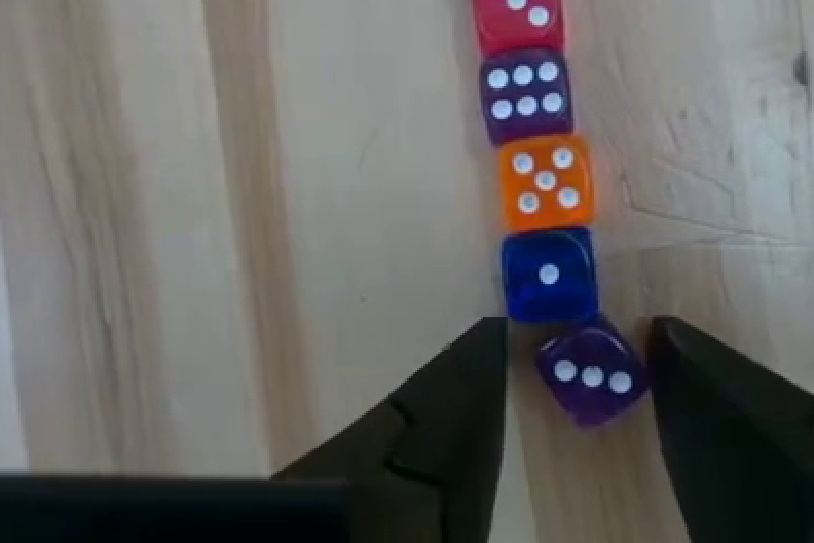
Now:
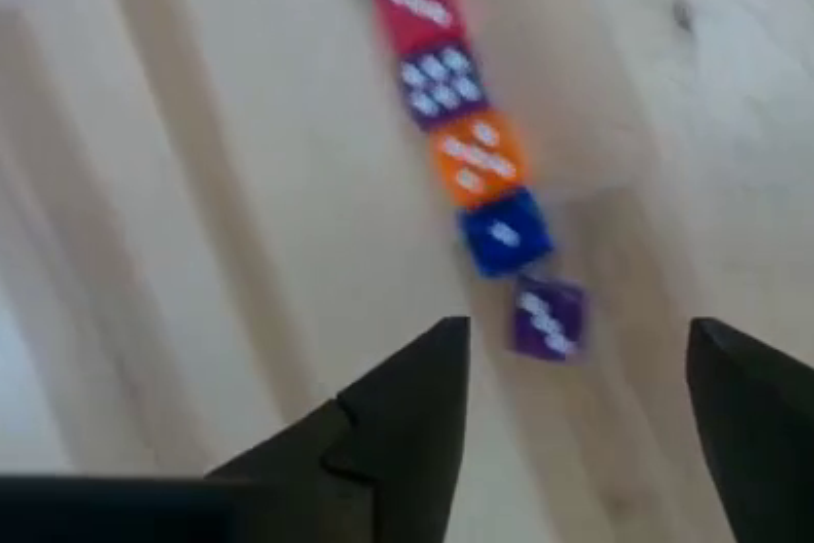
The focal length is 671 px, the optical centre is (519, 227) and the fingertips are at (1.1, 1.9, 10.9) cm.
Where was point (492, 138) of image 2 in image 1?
[567, 165]
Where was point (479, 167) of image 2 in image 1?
[546, 194]
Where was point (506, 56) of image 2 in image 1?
[597, 82]
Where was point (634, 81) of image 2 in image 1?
[735, 131]
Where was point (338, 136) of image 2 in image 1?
[395, 138]
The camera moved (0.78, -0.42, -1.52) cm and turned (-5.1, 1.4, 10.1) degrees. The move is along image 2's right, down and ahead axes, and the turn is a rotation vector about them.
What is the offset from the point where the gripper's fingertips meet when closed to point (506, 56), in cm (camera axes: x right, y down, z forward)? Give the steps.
Same point in image 1: (597, 82)
Lens distortion: small
Corrected for the turn = (597, 82) rotated by (5.1, -1.4, -10.1) degrees = (550, 8)
Shift in y = 8 − 56 = -48 px
Pixels from centre = 8 − 227 = -219 px
Depth = (focal length × move down − pixels from centre × move ahead) ÷ shift = (671 × (-0.42) − (-219) × (-1.52)) ÷ (-48) = (-281.82 − 332.88) ÷ (-48) = -614.7 ÷ (-48) = 12.8 cm
Right of the camera = (x − centre x) × depth ÷ focal length = (506 − 519) × 12.8 ÷ 671 = -0.2 cm
Down from the camera = (y − centre y) × depth ÷ focal length = (56 − 227) × 12.8 ÷ 671 = -3.3 cm
From the fingertips = (right, down, depth) − fingertips = (-0.2, -3.3, 12.8) − (1.1, 1.9, 10.9) = (-1.3, -5.2, 1.9) cm
Between the fingers? no
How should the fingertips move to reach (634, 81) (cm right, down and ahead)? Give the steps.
Same point in image 1: (735, 131)
Lens distortion: small
Corrected for the turn = (735, 131) rotated by (5.1, -1.4, -10.1) degrees = (695, 35)
Shift in x = 695 − 634 = 61 px
Pixels from centre = 695 − 519 = 176 px
Depth = (focal length × move right − pixels from centre × move ahead) ÷ shift = (671 × 0.78 − 176 × (-1.52)) ÷ 61 = (523.38 − (-267.52)) ÷ 61 = 790.9 ÷ 61 = 13.0 cm
Right of the camera = (x − centre x) × depth ÷ focal length = (634 − 519) × 13.0 ÷ 671 = 2.2 cm
Down from the camera = (y − centre y) × depth ÷ focal length = (81 − 227) × 13.0 ÷ 671 = -2.8 cm
From the fingertips = (right, down, depth) − fingertips = (2.2, -2.8, 13.0) − (1.1, 1.9, 10.9) = (1.1, -4.7, 2.1) cm
Between the fingers? no
